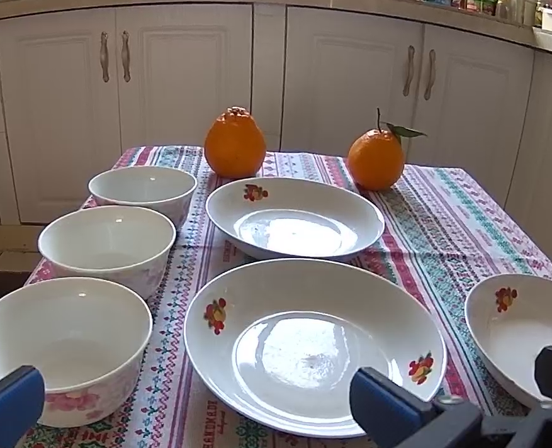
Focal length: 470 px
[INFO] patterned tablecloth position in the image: <443, 240>
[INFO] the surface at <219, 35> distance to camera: 116cm
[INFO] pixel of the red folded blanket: no red folded blanket visible
